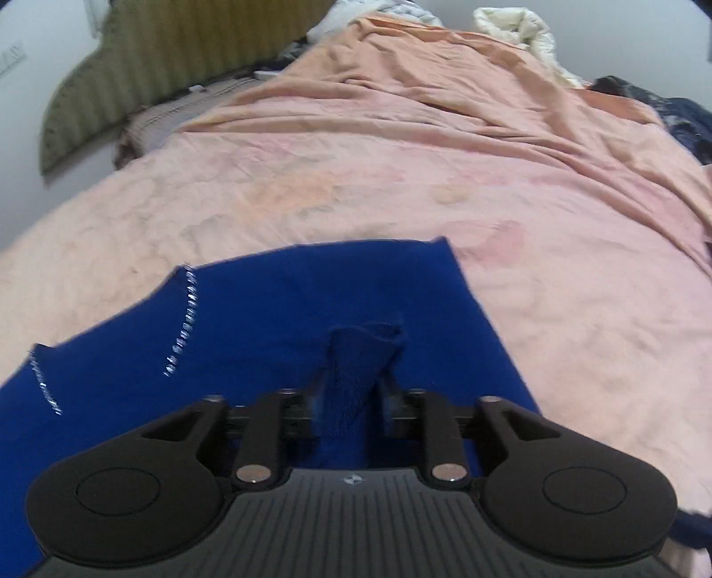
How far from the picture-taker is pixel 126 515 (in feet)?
0.130

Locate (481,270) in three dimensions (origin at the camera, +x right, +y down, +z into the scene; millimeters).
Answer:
(88, -17, 213)

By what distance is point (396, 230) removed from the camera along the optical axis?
0.244 meters

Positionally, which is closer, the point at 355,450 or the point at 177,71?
the point at 355,450

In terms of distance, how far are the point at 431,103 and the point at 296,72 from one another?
300 mm

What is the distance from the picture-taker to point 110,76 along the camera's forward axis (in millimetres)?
755

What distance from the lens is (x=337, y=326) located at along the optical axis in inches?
7.66

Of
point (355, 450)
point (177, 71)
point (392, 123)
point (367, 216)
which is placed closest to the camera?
point (355, 450)

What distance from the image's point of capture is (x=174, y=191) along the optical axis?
1.114 feet

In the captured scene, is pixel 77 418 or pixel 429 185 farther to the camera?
pixel 429 185

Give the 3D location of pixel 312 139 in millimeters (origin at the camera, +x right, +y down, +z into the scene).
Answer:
(-47, -185, 364)

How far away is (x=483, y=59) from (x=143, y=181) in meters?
0.577

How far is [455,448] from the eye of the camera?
2.68 inches

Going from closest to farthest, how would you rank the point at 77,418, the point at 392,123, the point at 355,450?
the point at 355,450
the point at 77,418
the point at 392,123

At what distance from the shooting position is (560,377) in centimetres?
15.9

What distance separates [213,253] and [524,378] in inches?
9.43

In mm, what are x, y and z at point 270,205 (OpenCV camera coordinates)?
(-72, -80, 283)

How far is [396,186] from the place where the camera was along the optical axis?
0.281m

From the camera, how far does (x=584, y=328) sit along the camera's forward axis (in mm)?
174

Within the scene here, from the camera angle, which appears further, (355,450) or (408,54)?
(408,54)

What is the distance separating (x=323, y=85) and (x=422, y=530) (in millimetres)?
543

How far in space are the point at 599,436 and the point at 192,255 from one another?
313 millimetres

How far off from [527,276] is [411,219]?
98 mm
